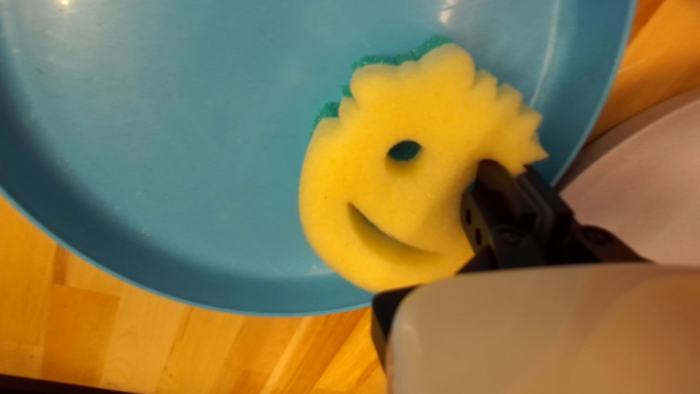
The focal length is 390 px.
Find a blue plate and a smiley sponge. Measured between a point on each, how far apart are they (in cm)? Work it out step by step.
Blue plate: at (166, 92), depth ≈ 16.1 cm
Smiley sponge: at (426, 116), depth ≈ 13.8 cm
Offset in the image plane ≈ 10.5 cm
Depth offset = 16.1 − 13.8 = 2.3 cm
Straight-line distance = √(offset in the image plane² + depth offset²) = √(10.5² + 2.3²) = 10.7 cm
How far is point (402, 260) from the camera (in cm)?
16.7
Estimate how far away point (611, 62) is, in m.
0.151
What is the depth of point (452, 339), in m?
0.067
